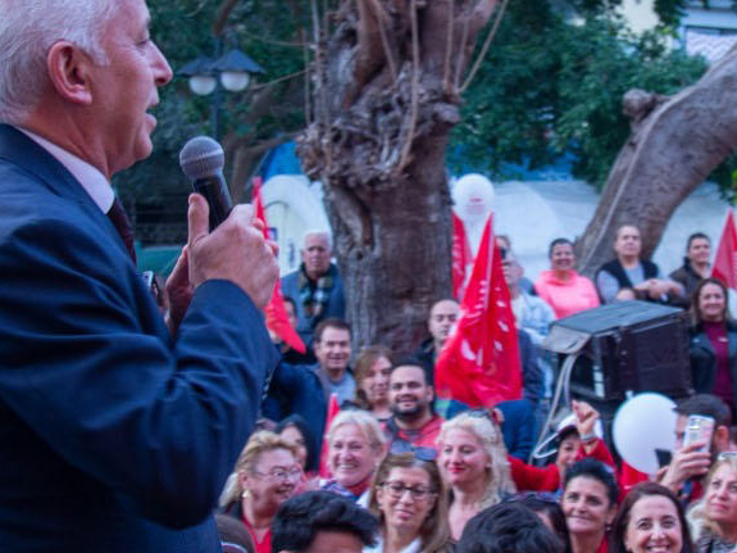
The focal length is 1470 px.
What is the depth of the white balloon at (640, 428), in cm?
623.8
